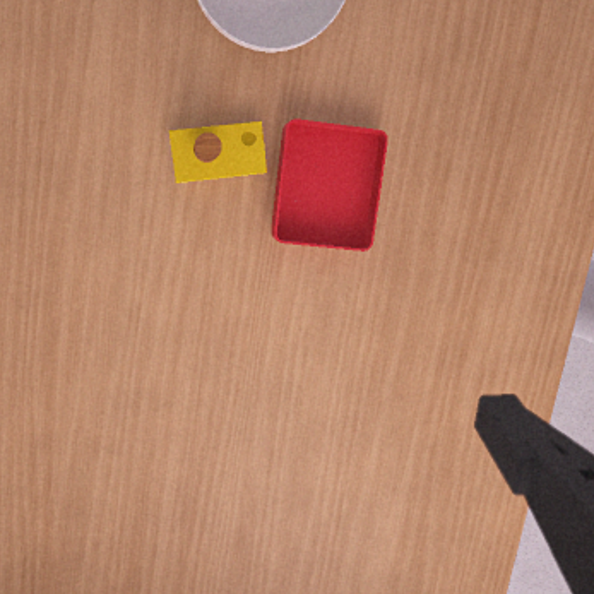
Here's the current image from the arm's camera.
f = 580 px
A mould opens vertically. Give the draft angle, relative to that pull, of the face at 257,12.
90°.

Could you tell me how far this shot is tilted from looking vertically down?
15°.

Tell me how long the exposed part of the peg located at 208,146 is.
1.2 inches.

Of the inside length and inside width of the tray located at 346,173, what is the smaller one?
3.0 inches.

